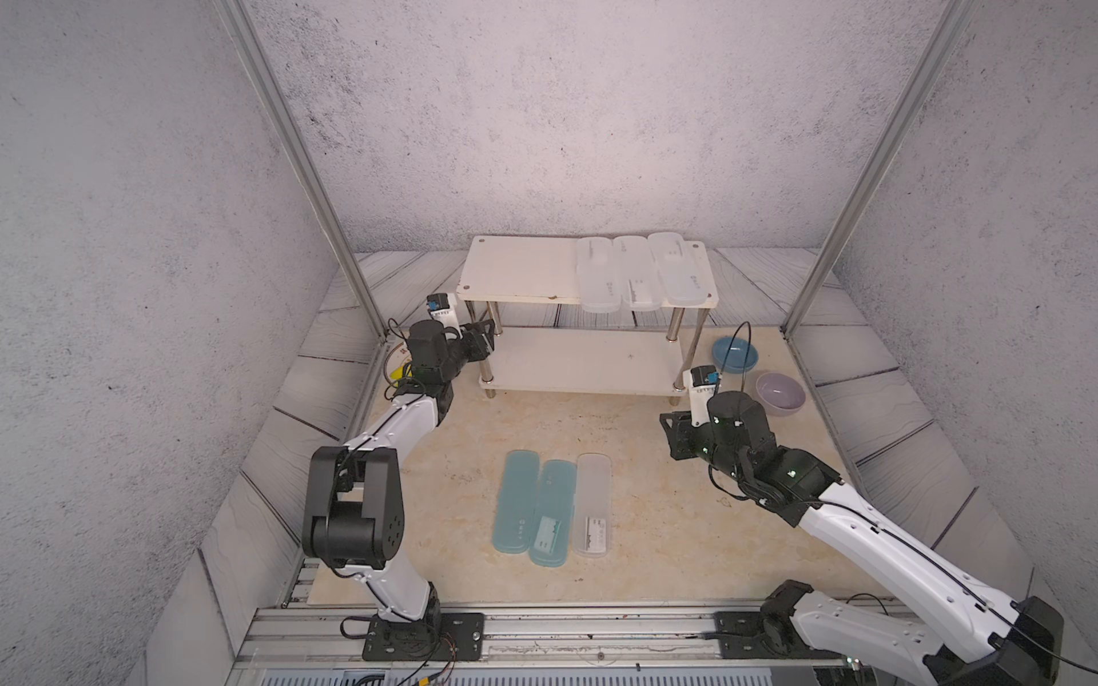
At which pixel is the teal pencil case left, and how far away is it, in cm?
(515, 509), 89.0 cm
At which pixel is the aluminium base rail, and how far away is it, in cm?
(608, 640), 75.6 cm
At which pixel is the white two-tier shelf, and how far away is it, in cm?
(533, 326), 127.5 cm
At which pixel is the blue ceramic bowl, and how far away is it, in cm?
(732, 354), 115.7 cm
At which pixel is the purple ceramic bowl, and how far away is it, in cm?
(778, 394), 105.3 cm
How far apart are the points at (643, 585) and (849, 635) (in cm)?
34.4
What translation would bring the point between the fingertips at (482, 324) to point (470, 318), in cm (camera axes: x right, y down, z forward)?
-1.8, -1.0, -3.5
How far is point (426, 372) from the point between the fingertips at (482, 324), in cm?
22.4
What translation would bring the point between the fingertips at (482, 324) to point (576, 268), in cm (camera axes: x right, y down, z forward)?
19.5, -10.5, -6.2
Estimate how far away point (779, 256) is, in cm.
109.8
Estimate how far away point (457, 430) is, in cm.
103.1
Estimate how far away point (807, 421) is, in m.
1.039
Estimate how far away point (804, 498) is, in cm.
49.8
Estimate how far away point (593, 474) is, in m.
0.939
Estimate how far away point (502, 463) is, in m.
0.969
